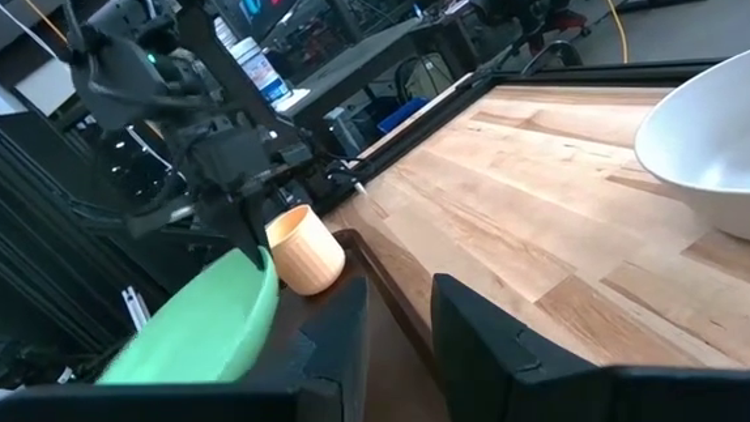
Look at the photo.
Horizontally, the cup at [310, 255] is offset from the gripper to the left.
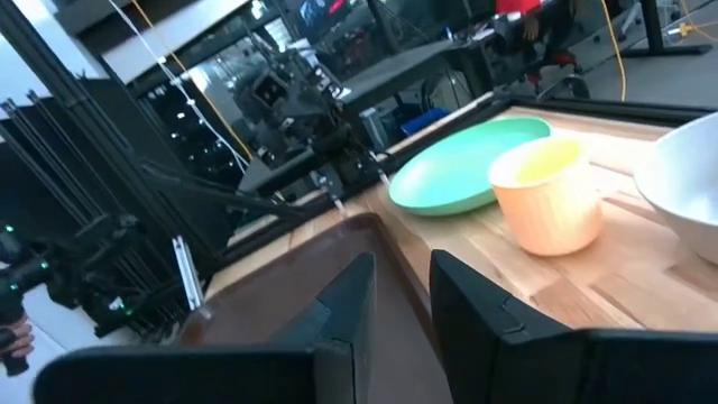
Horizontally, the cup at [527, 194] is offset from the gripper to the right.
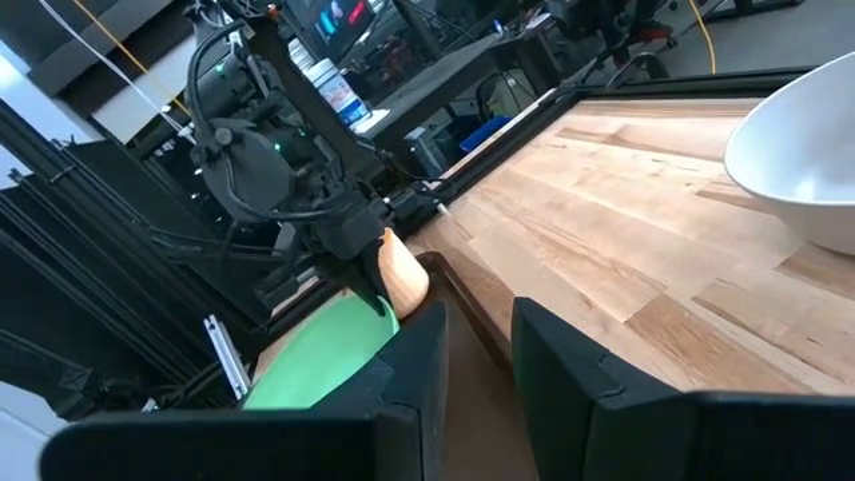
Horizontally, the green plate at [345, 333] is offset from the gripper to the left.
